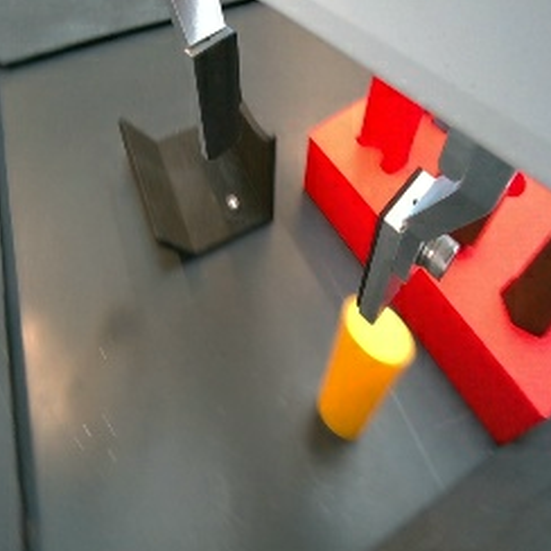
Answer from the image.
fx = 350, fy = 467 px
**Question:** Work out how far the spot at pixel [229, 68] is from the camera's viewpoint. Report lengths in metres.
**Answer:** 0.135 metres

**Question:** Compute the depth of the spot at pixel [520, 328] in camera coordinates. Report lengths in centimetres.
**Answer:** 23.2 centimetres

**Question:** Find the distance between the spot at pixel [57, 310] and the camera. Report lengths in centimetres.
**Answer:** 28.2 centimetres

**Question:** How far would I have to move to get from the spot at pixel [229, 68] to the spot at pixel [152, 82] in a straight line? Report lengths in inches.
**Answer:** 12.7 inches

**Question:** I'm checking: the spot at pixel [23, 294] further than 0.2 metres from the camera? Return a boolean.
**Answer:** true

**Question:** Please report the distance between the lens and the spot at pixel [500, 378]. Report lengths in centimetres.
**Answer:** 22.5 centimetres

